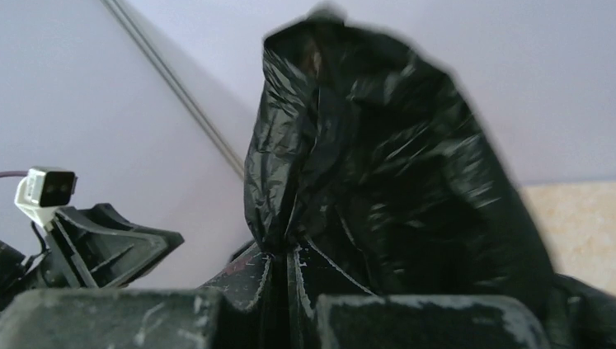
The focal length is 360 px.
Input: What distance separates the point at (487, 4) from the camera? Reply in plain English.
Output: The depth is 626mm.
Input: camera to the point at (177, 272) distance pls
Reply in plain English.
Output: Depth: 1026mm.
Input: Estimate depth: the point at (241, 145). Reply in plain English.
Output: Somewhere near 1171mm.
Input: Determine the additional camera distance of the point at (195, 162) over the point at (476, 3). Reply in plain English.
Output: Around 472mm, I think.
